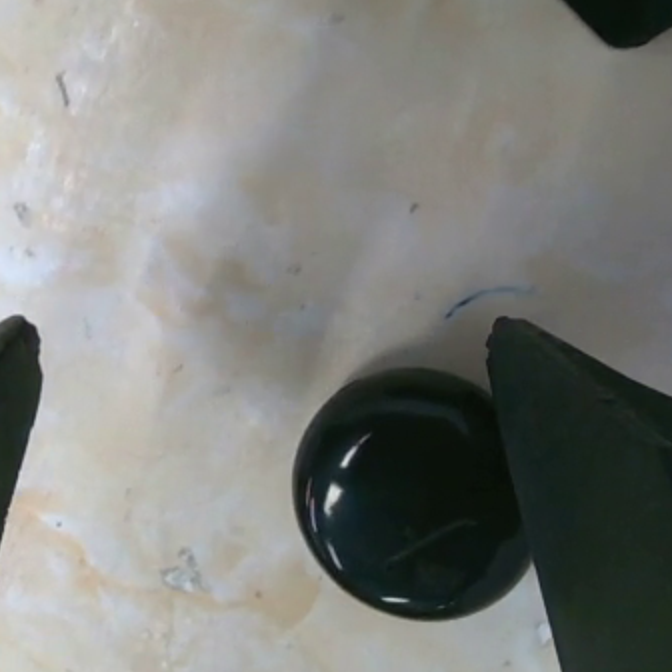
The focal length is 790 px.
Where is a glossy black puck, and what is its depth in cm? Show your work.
Location: (411, 493)
Opposite edges: (373, 375), (434, 619)
Size in the image = √((434 - 373)² + (619 - 375)²) = 252 px
True size ≈ 4.6 cm
Depth = focal length × true size / size in the image = 790 × 4.6 / 252 = 14.4 cm
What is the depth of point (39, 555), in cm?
20.0
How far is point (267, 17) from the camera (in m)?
0.16
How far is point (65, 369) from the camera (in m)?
0.19
